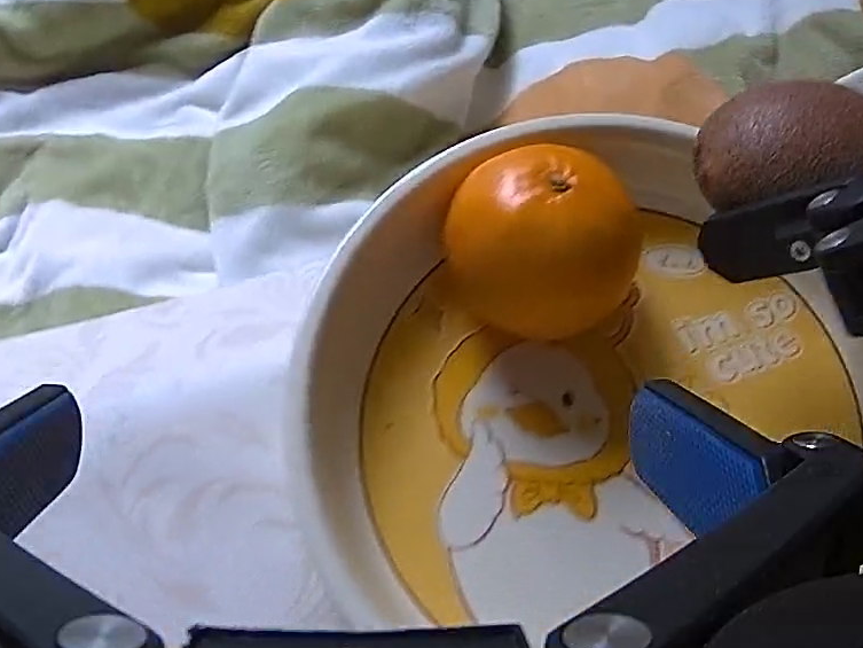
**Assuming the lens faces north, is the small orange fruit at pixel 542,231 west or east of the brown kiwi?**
West.

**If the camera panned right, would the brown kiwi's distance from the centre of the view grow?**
No.

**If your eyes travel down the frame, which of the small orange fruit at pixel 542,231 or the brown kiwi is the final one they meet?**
The small orange fruit.

